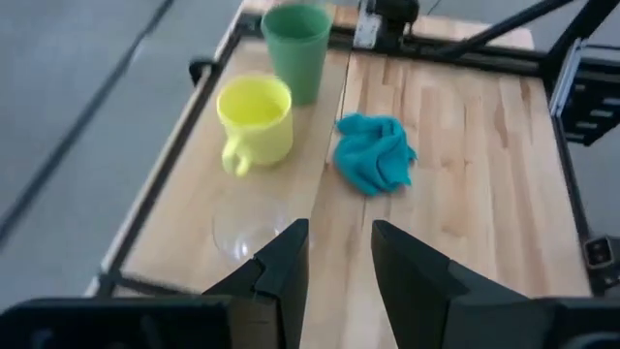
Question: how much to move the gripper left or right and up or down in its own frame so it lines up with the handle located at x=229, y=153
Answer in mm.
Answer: Go 102mm to the left and 37mm down.

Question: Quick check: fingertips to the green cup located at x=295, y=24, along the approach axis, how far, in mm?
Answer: That'd be 386mm.

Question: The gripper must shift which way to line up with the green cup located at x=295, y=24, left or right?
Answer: The green cup located at x=295, y=24? left.

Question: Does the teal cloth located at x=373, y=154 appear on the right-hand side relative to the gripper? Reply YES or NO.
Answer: YES

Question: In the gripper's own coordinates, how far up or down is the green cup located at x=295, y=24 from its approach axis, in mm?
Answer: Shift 107mm up.

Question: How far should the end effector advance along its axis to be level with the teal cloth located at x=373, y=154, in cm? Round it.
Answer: Estimated 42cm.

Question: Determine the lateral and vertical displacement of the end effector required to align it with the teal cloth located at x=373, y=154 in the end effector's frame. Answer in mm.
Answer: You'd move 92mm to the right and 92mm down.

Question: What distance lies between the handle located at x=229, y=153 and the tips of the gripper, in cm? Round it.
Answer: 26cm in a straight line.

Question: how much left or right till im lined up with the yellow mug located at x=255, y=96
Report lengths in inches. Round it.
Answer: Should be 3in to the left.

